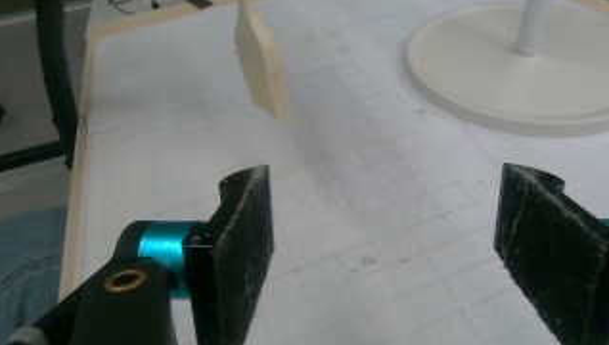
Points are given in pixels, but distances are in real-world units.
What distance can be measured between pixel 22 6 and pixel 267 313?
2950mm

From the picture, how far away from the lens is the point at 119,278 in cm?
6.7

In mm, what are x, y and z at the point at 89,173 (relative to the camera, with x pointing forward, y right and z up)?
(326, -160, -1)

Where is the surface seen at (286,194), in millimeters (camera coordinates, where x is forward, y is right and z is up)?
(280, -11, -15)

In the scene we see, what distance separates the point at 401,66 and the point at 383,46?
4.1 cm

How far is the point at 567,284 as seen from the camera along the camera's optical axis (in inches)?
2.81

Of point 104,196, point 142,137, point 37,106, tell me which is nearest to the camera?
point 104,196

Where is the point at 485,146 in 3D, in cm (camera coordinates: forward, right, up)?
(28.6, 12.9, 1.9)

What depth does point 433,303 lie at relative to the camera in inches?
8.20

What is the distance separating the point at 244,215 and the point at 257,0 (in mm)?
498

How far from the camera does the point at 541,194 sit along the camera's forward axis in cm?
8.1

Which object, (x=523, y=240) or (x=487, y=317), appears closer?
(x=523, y=240)

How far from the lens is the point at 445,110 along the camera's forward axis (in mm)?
319

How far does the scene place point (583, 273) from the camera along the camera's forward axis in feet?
0.22

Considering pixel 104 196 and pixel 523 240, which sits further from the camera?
pixel 104 196

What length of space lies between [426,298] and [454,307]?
15 millimetres

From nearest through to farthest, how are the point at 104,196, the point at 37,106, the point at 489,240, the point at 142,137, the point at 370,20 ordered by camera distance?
the point at 489,240, the point at 104,196, the point at 142,137, the point at 370,20, the point at 37,106

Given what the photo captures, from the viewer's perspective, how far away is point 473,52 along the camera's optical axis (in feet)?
1.18

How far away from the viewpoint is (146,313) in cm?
5.8

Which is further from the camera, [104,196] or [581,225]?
[104,196]

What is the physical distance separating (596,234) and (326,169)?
23.0 centimetres

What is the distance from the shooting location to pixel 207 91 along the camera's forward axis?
38.9 centimetres

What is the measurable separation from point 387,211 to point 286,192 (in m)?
0.07
